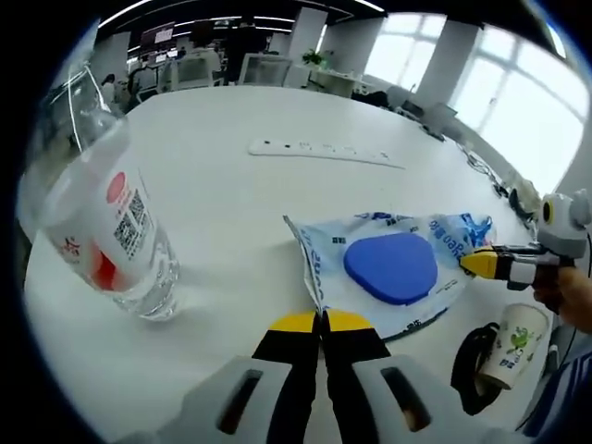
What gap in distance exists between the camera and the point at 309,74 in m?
3.594

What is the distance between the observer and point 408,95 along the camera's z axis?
2.016 metres

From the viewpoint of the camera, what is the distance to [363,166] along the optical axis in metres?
0.304

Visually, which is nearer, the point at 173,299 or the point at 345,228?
the point at 173,299

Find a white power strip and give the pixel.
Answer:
[324, 152]

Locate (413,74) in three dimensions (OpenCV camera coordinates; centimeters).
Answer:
(160.2, -250.7, 215.8)

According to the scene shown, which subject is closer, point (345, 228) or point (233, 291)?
point (233, 291)

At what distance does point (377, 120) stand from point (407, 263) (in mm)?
577

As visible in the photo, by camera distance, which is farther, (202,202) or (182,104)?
(182,104)

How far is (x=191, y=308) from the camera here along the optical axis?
11.3cm

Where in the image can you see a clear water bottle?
(107, 231)

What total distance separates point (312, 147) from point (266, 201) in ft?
0.505

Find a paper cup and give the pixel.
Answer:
[511,345]

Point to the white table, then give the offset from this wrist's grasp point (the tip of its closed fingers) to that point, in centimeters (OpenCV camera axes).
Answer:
(231, 185), offset (-9.1, -9.8, 7.9)

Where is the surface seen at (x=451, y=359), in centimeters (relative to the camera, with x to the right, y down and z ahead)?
(13.4, 12.8, 12.3)

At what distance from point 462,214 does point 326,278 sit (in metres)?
0.308

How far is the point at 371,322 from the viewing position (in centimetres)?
13.5

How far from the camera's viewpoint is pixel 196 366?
0.286 feet

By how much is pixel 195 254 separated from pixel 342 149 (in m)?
0.289

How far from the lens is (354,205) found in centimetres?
22.9

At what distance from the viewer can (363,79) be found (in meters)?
3.213
